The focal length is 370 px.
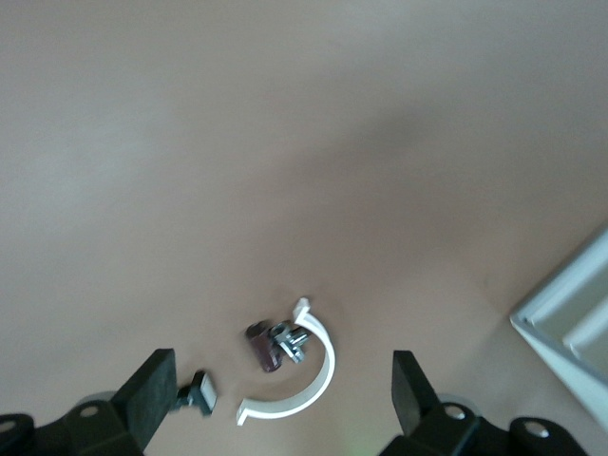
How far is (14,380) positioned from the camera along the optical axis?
443 millimetres

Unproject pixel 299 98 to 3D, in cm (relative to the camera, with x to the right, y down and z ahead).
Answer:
(-0.8, -14.8, 40.7)

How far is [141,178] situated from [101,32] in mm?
144

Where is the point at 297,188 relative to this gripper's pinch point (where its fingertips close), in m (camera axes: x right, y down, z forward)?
(-0.001, -0.114, 0.273)

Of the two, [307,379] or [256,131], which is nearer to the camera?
[256,131]

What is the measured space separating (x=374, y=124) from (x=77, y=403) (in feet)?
1.676

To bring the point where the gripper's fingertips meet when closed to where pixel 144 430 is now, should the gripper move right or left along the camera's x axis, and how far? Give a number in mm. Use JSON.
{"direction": "left", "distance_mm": 45}

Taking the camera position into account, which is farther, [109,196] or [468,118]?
[468,118]

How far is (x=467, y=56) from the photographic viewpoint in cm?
42.9

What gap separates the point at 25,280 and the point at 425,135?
1.620ft

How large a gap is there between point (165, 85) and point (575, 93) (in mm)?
501

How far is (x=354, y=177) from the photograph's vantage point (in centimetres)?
44.7

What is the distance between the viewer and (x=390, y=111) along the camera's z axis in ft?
1.414

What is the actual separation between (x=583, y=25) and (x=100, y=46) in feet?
1.801

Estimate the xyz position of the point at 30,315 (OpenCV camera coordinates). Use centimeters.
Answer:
(-32.0, 9.7, 42.3)

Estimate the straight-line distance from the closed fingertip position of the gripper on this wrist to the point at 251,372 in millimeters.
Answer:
369

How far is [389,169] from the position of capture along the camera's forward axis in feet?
1.484

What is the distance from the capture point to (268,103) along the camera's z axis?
40.2cm

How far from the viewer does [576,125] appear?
48.5 cm

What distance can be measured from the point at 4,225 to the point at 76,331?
14.3 cm

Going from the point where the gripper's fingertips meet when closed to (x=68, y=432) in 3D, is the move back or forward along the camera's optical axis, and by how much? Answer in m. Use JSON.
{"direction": "back", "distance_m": 0.067}

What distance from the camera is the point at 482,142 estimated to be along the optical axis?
46.5 cm

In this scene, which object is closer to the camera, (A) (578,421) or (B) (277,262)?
(B) (277,262)

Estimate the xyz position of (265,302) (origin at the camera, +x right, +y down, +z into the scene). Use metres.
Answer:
(-0.053, 0.091, 0.475)

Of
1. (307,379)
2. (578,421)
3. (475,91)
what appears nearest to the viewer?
(475,91)

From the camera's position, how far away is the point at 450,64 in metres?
0.428

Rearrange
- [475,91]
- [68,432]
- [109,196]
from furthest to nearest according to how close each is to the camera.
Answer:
[475,91] → [109,196] → [68,432]
